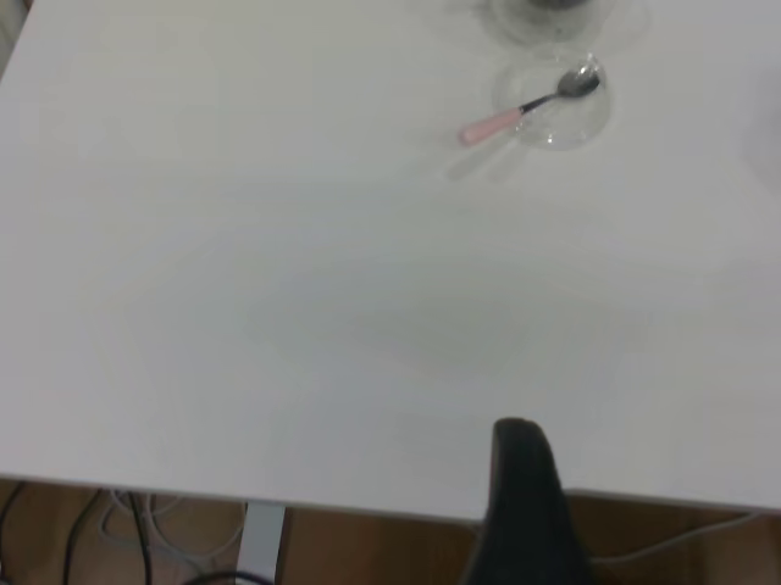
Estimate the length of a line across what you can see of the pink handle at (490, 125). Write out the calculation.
Real span ≈ 5.2 cm
Edges: (460, 141), (520, 111)
Span in pixels = √((520 - 460)² + (141 - 111)²) = 67 px
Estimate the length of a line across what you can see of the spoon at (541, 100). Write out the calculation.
Real span ≈ 12.3 cm
Edges: (461, 141), (597, 73)
Span in pixels = √((597 - 461)² + (141 - 73)²) = 152 px
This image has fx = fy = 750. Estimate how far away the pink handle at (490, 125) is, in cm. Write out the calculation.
Depth = focal length · real span / span in pixels = 750 · 5.2 / 67 = 58.2 cm
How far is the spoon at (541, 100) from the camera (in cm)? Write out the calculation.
Depth = focal length · real span / span in pixels = 750 · 12.3 / 152 = 60.7 cm
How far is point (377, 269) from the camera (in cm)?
52.3
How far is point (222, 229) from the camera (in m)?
0.537
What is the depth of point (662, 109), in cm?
57.7
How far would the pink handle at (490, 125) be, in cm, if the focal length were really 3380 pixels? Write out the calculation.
Depth = focal length · real span / span in pixels = 3380 · 5.2 / 67 = 262.3 cm
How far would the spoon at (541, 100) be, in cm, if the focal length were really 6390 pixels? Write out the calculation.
Depth = focal length · real span / span in pixels = 6390 · 12.3 / 152 = 517.1 cm
